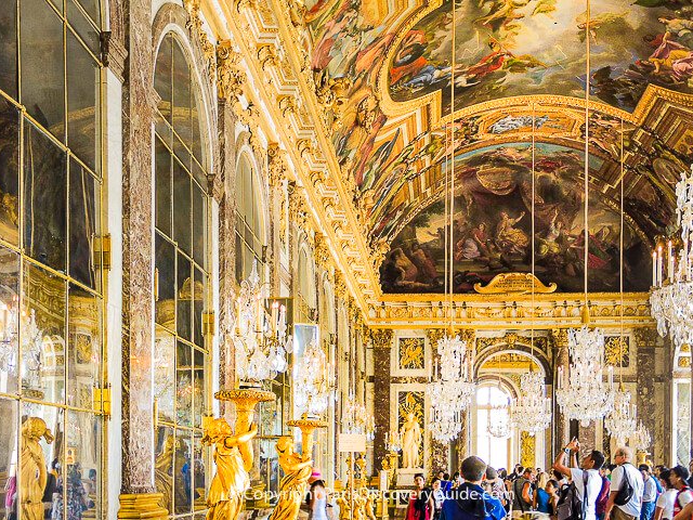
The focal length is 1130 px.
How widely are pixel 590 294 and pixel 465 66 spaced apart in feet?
44.2

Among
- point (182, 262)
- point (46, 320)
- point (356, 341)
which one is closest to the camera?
point (46, 320)

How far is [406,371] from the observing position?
1445 inches

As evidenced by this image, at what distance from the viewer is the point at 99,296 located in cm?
772

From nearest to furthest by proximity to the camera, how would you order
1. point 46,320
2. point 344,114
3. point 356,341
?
point 46,320 → point 344,114 → point 356,341

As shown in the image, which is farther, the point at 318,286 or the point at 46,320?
the point at 318,286

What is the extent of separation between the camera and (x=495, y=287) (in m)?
36.5

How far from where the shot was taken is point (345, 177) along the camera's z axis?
77.4 ft

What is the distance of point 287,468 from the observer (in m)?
9.83

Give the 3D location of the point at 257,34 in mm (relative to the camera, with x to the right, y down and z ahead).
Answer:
(-1067, -2698, 13496)

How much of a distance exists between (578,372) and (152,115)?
11.8m

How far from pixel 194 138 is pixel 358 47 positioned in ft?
31.5

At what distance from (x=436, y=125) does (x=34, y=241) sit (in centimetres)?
2208

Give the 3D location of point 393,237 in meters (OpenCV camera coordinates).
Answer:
(1.50, -0.71, 35.85)

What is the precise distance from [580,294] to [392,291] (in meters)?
6.07

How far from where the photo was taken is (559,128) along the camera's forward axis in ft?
100

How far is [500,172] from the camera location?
34747mm

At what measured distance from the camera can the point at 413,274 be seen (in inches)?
1445

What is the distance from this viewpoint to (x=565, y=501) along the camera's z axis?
13.6 metres

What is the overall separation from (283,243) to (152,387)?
27.6 feet

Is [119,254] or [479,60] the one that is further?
[479,60]

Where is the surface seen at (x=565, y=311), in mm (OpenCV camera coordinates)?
(7058, 1656, 36134)

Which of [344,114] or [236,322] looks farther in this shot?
[344,114]
